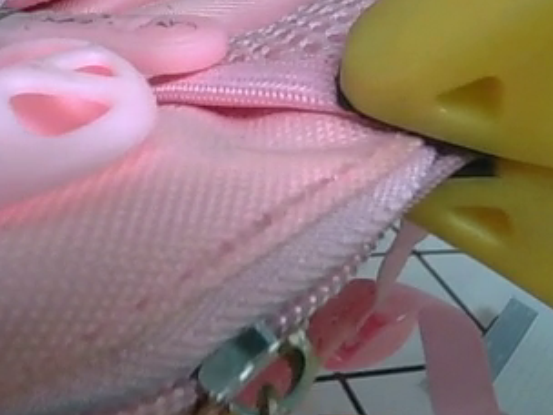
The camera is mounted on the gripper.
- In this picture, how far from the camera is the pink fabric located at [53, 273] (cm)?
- 5.9 cm
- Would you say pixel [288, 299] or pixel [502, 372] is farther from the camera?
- pixel [502, 372]
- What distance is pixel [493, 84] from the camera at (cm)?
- 6.4 cm
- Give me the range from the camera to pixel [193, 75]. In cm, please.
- 7.9 cm
